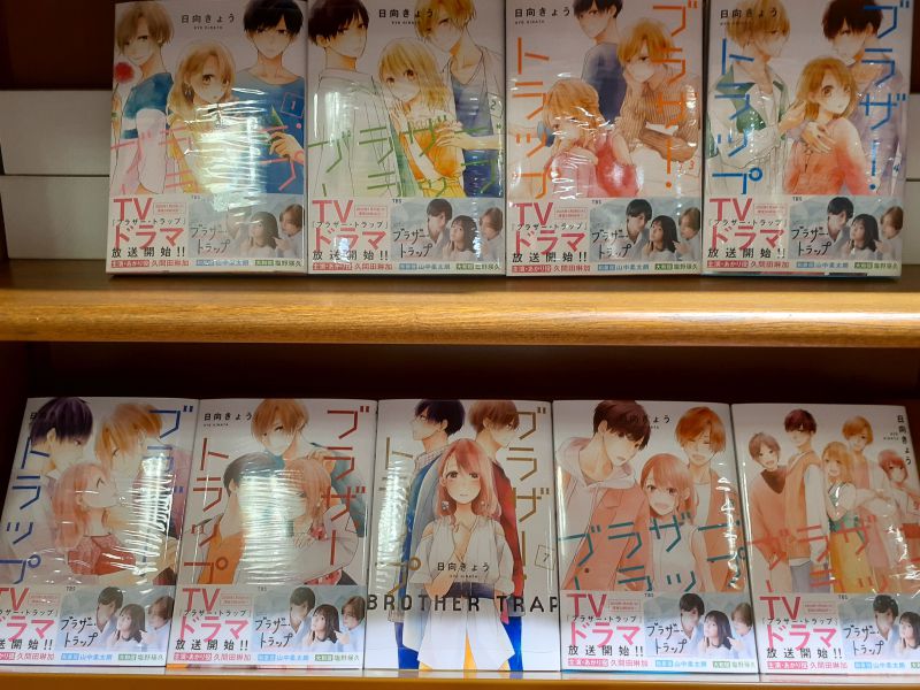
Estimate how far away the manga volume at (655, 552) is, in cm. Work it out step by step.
Opposite edges: (655, 401), (655, 672)
Actual size ≈ 19.1 cm
Size in the image = 672 - 401 = 271 px
Focal length ≈ 720 px
Depth = focal length × actual size / size in the image = 720 × 19.1 / 271 = 50.7 cm
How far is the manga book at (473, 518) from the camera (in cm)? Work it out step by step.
Opposite edges: (461, 400), (461, 670)
Actual size ≈ 19.1 cm
Size in the image = 670 - 400 = 270 px
Depth = focal length × actual size / size in the image = 720 × 19.1 / 270 = 50.9 cm
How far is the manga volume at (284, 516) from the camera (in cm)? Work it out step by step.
Opposite edges: (272, 397), (272, 668)
Actual size ≈ 19.2 cm
Size in the image = 668 - 397 = 271 px
Depth = focal length × actual size / size in the image = 720 × 19.2 / 271 = 51.0 cm
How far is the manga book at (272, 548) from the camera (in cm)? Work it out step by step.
Opposite edges: (272, 397), (272, 668)
Actual size ≈ 19.2 cm
Size in the image = 668 - 397 = 271 px
Depth = focal length × actual size / size in the image = 720 × 19.2 / 271 = 51.0 cm
